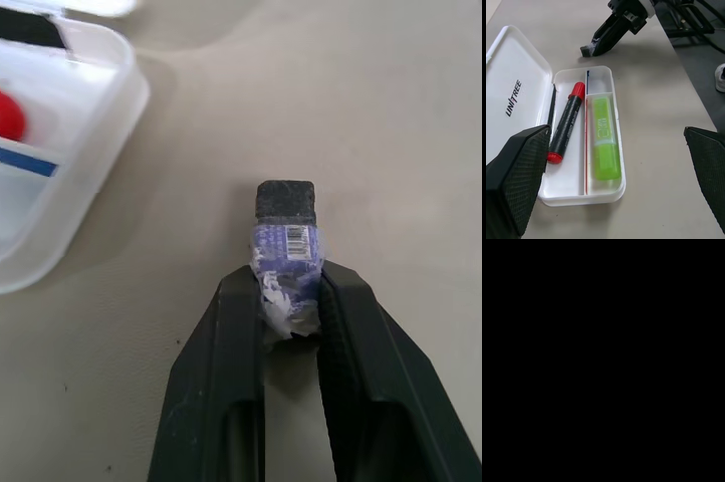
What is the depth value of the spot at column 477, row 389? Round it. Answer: roughly 4 inches
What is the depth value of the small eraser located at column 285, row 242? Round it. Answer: roughly 4 inches
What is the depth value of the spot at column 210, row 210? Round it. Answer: roughly 5 inches
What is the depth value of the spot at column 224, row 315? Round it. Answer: roughly 3 inches
